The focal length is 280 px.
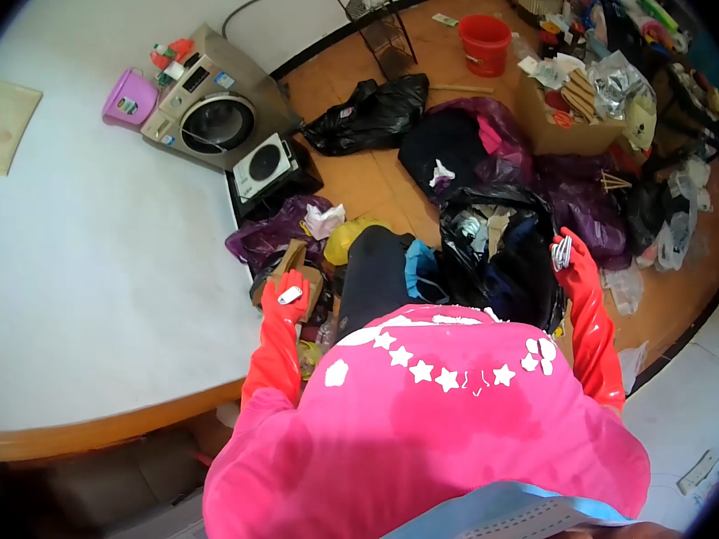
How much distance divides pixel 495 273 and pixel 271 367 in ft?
2.17

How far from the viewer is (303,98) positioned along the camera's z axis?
67.77 inches

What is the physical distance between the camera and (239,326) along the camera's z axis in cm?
140.4

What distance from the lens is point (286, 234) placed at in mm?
1682

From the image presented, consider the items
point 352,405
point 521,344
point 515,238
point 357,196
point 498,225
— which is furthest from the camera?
point 357,196

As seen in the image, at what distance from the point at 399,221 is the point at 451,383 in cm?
128.6

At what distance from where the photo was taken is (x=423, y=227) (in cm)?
143.2

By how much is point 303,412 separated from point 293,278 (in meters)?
0.51

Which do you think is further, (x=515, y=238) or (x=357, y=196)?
(x=357, y=196)

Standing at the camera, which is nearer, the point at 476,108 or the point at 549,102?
the point at 549,102

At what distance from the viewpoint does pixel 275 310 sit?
61.1cm

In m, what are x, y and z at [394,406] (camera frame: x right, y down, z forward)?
(0.030, 0.114, 0.209)

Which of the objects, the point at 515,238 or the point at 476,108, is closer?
the point at 515,238

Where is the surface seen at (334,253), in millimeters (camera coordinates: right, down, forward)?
(-121, -77, 1348)

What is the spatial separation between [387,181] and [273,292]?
40.48 inches

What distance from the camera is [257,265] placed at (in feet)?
5.76

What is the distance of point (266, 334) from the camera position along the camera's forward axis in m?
0.53

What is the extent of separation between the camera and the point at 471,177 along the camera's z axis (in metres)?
1.18

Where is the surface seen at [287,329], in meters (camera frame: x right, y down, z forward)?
(-0.154, 0.129, 0.576)

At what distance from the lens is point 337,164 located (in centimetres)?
159.5

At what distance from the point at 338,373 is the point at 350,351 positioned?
0.089 feet

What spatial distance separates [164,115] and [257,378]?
1478mm

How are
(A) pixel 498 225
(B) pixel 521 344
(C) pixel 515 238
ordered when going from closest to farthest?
(B) pixel 521 344 → (C) pixel 515 238 → (A) pixel 498 225
